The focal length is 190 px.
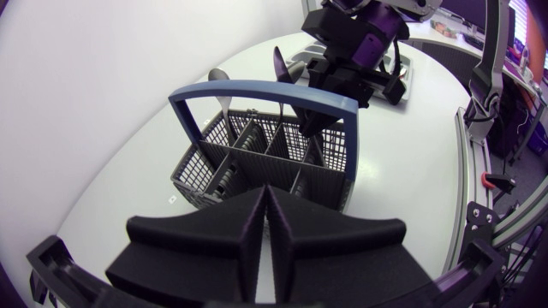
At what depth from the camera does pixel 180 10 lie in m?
0.56

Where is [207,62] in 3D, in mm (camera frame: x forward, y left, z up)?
(757, 249, 331)

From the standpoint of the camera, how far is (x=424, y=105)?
377mm

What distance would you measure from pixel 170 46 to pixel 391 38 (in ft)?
2.28

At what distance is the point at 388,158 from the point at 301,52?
0.42m

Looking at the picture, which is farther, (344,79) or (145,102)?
(145,102)

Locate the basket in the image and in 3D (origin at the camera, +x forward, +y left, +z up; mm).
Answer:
(247, 167), at (269, 25, -39)

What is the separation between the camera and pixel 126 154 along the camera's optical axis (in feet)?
1.67

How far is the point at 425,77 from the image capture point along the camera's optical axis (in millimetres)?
453

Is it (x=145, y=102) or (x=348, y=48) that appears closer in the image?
(x=348, y=48)

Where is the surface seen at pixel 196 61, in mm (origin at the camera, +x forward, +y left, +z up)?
(713, 284, 321)

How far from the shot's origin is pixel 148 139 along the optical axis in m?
0.53

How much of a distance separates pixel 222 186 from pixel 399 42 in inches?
37.02

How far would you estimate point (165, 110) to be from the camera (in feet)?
2.04

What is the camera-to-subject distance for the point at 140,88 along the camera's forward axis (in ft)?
1.85

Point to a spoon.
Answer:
(219, 77)

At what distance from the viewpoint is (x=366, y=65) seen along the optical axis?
0.18 metres

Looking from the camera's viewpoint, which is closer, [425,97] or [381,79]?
[381,79]

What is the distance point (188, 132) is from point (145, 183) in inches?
10.56
